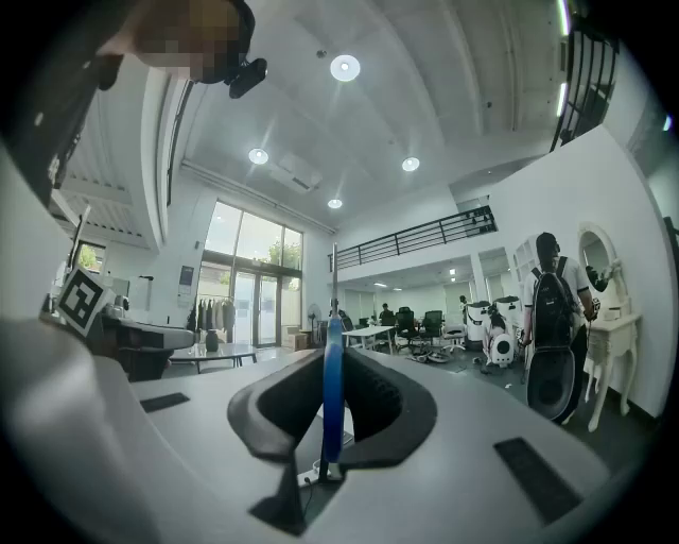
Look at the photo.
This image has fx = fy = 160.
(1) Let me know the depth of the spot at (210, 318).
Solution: About 312.7 cm
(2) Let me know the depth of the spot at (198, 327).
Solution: About 289.5 cm
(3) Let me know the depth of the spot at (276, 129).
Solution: About 317.6 cm
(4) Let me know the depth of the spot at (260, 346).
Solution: About 441.0 cm
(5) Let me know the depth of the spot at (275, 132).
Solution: About 326.1 cm
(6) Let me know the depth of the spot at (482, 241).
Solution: About 346.1 cm
